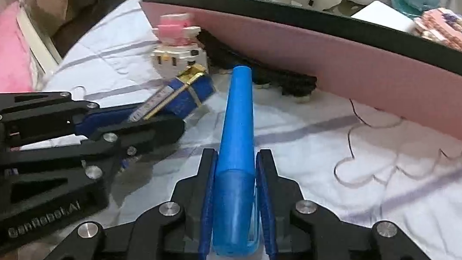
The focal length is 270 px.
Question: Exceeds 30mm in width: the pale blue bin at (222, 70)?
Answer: no pale blue bin in this image

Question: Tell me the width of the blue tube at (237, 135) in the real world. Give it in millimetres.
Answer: approx. 15mm

